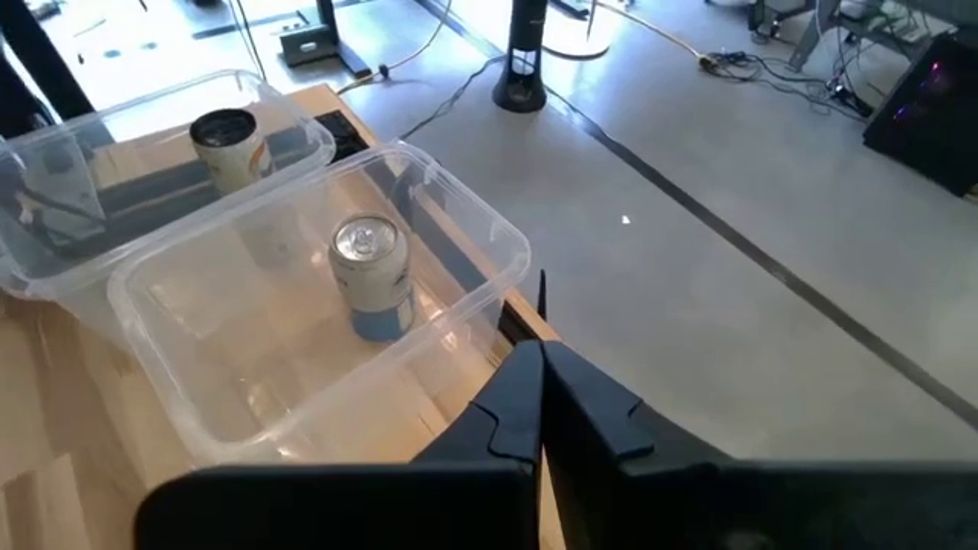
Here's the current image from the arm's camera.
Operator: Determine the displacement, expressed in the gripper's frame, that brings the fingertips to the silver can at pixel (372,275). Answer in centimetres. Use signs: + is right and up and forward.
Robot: -11.5, -8.7, 28.4
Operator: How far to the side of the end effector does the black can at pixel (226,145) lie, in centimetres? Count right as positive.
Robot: -24.6
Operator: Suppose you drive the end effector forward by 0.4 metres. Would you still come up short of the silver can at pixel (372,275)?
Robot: No.
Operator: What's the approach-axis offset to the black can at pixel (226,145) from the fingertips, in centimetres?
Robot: 34.2
